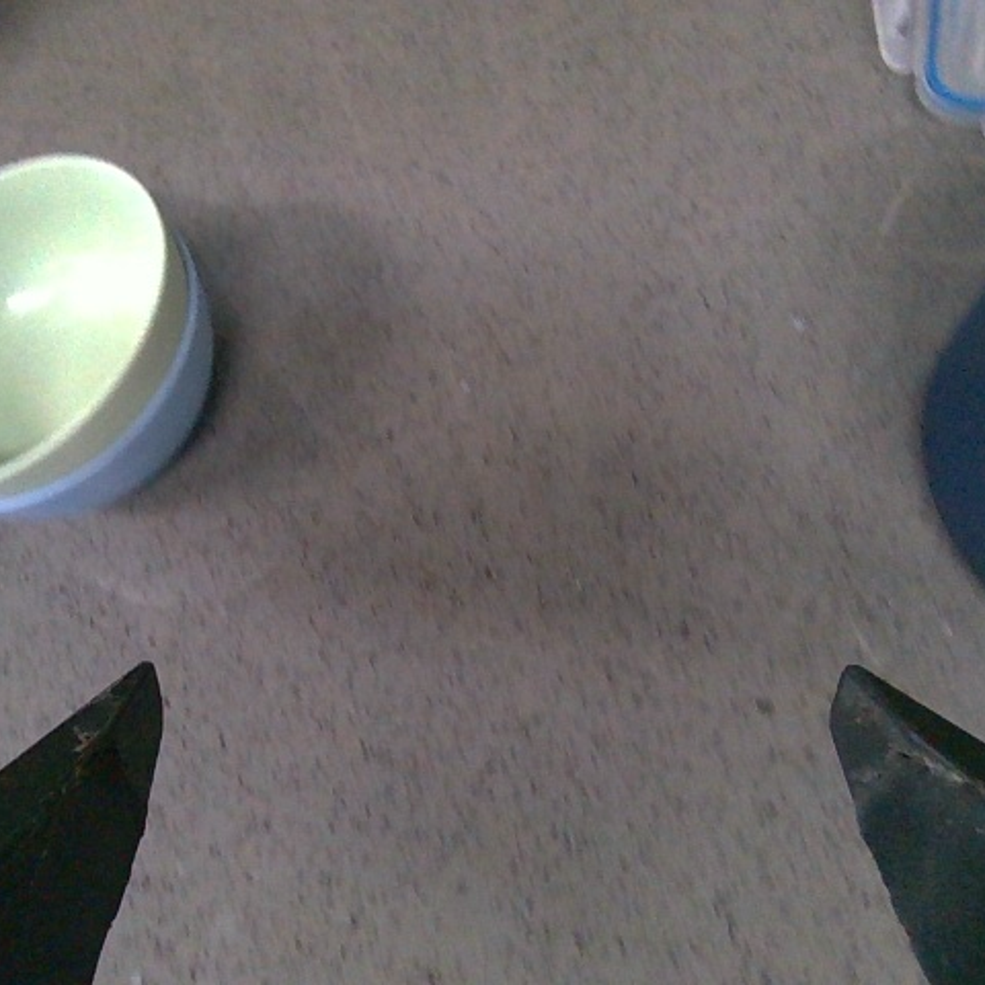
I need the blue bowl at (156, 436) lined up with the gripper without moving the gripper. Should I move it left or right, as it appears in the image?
right
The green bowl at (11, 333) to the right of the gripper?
no
